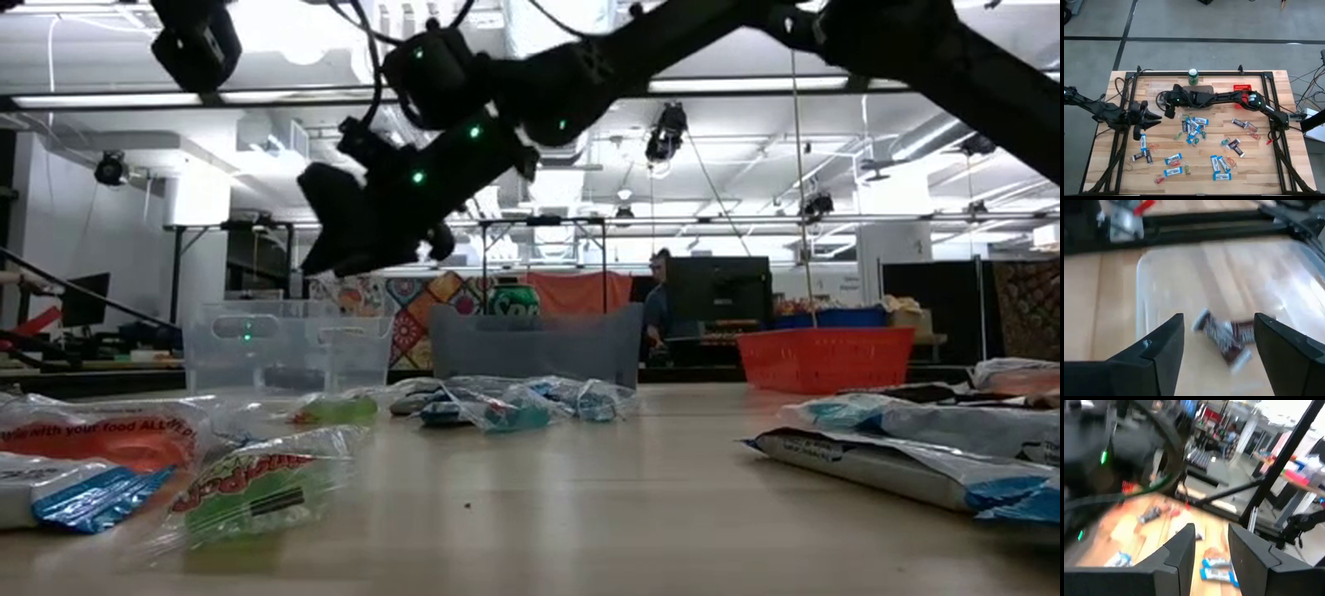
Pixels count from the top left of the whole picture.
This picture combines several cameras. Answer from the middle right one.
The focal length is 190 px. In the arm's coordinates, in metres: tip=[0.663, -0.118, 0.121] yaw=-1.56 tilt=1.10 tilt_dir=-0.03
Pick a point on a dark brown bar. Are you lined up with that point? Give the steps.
Dark brown bar: at (1224, 335)
Going straight down, the gripper lands at: (1207, 380)
Gap right in the image: about 0.017 m
Gap up in the image: about 0.042 m
Image right, in the arm's axes = (cos(yaw), sin(yaw)) = (cos(-1.56), sin(-1.56)) = (0.011, -1.000)
Image up, in the arm's axes = (-sin(yaw), cos(yaw)) = (1.000, 0.011)
Move = gap right * image right + gap up * image up = 0.017 * (0.011, -1.000) + 0.042 * (1.000, 0.011) = (0.042, -0.017) m
New position = tip + move = (0.663, -0.118) + (0.042, -0.017) = (0.705, -0.135) m
Length of the move = sqrt(0.042^2 + (-0.017)^2) = 0.045 m
Lined up (within 0.02 m)? 0.045 >= 0.02, so no
